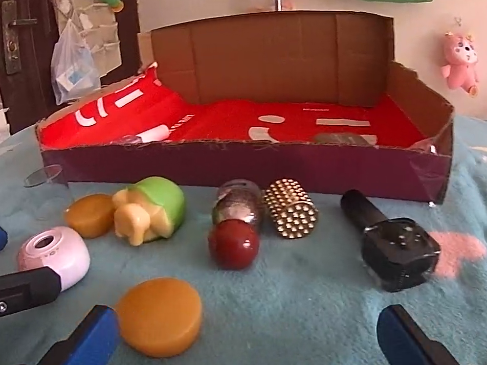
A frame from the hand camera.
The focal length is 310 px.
How much is the width of the gold studded cylinder at (292, 212)? Reply in plain English. -> Somewhere near 0.024 m.
How long is the gold studded cylinder at (292, 212) in actual size? Reply in plain English. -> close to 0.037 m
Quick check: width of the dark red ball? Reply in plain English. -> The dark red ball: about 0.026 m.
distance from camera to the cardboard box at (329, 58)? Reply in plain English. -> About 0.382 m from the camera.
